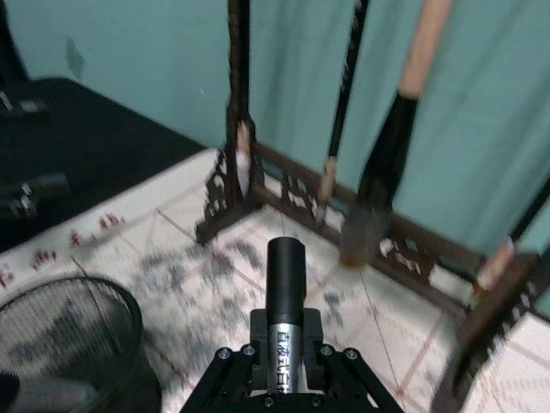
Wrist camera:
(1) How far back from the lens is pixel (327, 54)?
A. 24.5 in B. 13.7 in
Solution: B. 13.7 in
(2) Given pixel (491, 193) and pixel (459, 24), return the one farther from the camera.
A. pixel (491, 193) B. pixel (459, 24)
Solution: A. pixel (491, 193)
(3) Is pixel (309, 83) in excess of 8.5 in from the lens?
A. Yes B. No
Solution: A. Yes
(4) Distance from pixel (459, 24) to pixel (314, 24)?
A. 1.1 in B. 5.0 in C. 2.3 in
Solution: B. 5.0 in
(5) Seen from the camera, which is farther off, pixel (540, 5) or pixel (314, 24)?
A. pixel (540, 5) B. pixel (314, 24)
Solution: B. pixel (314, 24)
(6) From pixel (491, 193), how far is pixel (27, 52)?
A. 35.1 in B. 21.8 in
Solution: A. 35.1 in
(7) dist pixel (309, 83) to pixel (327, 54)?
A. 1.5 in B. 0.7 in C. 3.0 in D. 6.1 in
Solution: A. 1.5 in
